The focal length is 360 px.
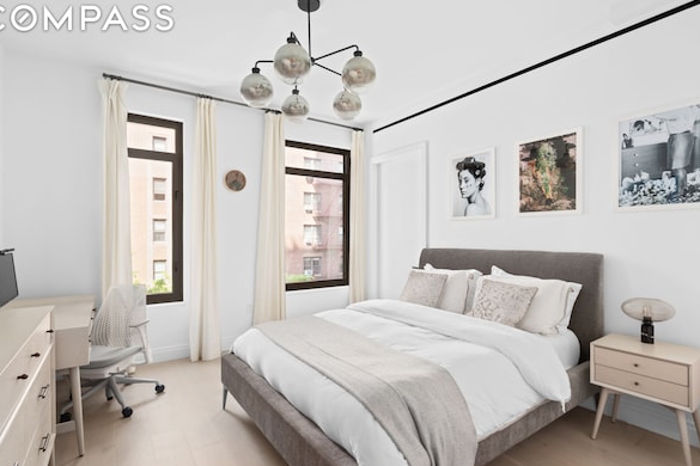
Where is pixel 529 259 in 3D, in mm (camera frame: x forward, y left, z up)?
(3135, -1521, -230)

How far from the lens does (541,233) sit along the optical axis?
3190mm

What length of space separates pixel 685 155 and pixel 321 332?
2.67 m

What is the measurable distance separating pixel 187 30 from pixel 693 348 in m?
4.14

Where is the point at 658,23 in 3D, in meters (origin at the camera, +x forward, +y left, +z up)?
(2.52, -2.07, 1.41)

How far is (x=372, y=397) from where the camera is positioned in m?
1.64

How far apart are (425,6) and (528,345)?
2.37m

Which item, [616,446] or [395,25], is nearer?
[616,446]

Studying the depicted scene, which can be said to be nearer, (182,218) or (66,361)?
(66,361)

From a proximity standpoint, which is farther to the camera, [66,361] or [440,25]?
[440,25]

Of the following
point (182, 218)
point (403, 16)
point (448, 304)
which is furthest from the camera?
point (182, 218)

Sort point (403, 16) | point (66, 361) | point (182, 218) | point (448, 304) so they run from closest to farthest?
point (66, 361)
point (403, 16)
point (448, 304)
point (182, 218)

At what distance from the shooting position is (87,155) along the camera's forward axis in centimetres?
337

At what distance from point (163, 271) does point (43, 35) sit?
7.45ft

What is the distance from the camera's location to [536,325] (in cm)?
263

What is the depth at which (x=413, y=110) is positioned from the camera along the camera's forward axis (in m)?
4.47

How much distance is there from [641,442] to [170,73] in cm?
481

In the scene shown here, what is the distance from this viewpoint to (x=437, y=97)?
162 inches

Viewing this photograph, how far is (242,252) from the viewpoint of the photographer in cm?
421

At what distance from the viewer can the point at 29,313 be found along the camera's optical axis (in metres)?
1.74

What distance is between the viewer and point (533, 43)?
10.0 ft

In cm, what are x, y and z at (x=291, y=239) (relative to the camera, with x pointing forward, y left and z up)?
(480, 78, -9)

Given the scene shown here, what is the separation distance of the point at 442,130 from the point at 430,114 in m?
0.29
